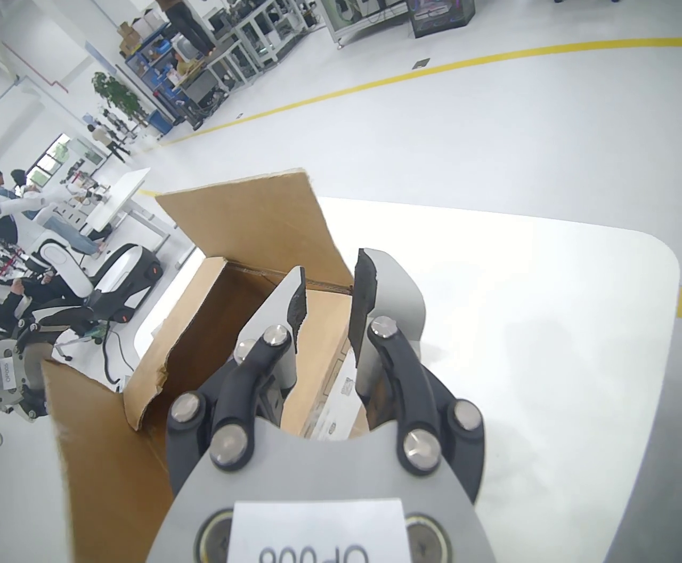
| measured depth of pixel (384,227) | 1.6 ft. |
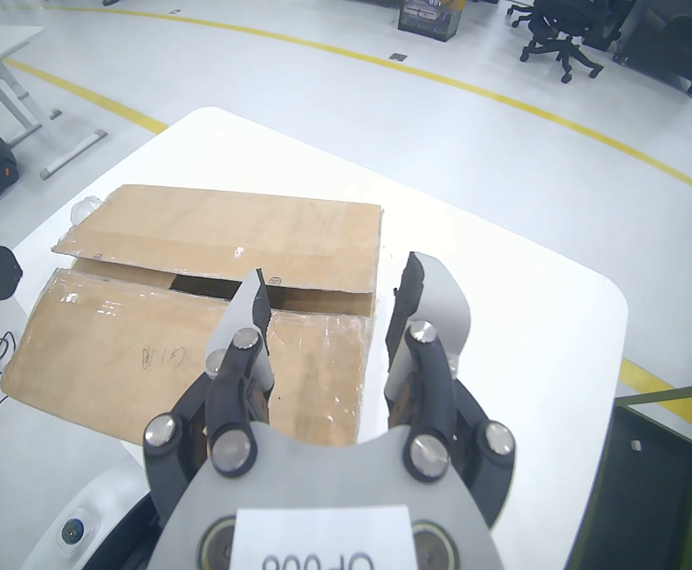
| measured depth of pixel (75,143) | 4.8 ft. |
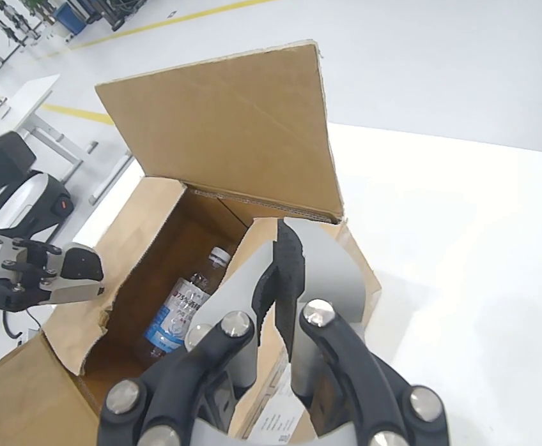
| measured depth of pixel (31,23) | 17.3 ft. |
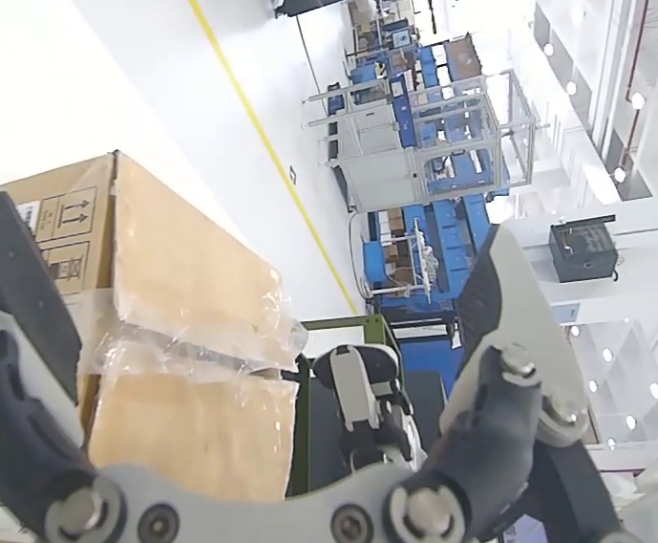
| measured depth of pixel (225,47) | 8.0 ft. |
